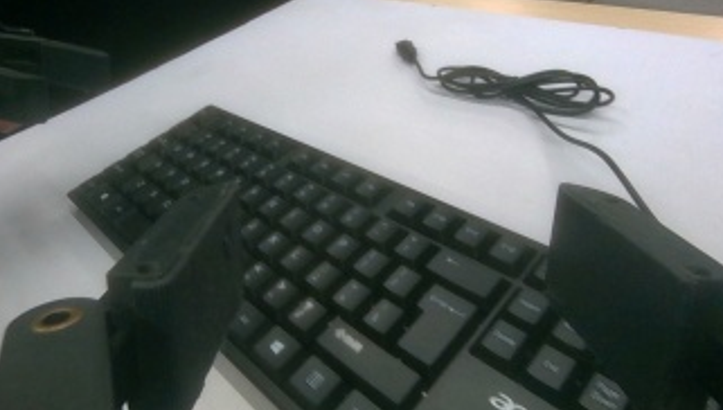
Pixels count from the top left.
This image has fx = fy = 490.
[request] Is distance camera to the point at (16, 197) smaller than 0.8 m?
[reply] yes
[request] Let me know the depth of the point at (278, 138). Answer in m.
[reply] I'd say 0.331 m.
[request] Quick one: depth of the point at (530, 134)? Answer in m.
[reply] Approximately 0.325 m.
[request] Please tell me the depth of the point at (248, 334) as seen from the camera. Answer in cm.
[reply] Roughly 21.9 cm from the viewpoint.
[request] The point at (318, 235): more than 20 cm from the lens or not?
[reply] yes
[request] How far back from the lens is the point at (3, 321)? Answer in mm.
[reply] It's 278 mm away.
